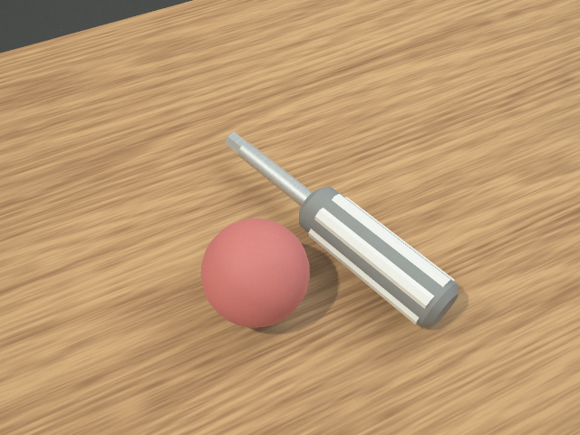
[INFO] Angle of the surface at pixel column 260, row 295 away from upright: 37°
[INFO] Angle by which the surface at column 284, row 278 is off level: 48°
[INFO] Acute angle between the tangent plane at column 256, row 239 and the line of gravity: 83°
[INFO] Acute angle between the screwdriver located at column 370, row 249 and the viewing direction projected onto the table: 46°
